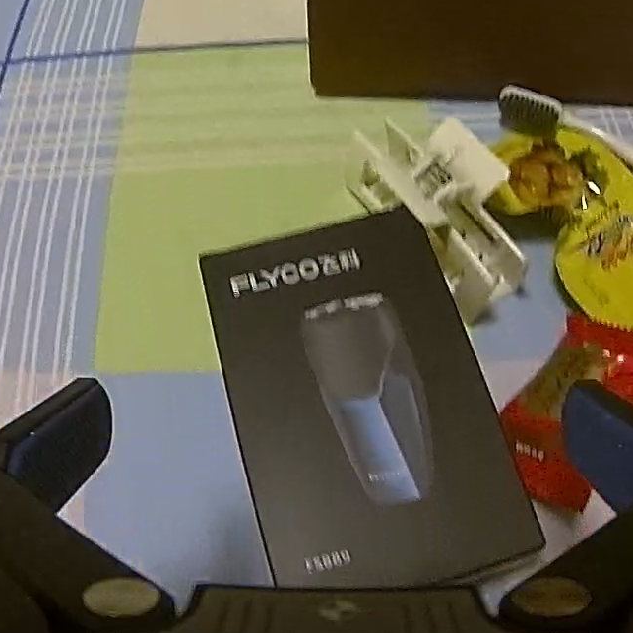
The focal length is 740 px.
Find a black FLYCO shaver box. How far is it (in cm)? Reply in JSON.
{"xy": [376, 455], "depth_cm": 21.1}
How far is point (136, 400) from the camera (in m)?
0.267
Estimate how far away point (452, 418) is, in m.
0.217
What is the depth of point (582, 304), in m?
0.277
